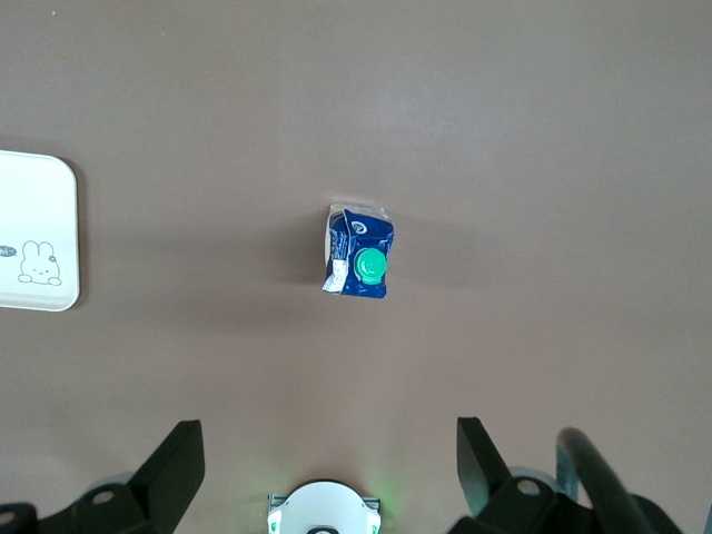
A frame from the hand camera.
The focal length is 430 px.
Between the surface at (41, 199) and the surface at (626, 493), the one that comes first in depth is the surface at (626, 493).
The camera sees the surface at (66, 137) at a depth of 22.7 inches.
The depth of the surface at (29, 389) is 26.0 inches.
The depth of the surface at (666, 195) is 24.6 inches.
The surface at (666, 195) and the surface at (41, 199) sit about 35.1 inches from each other.
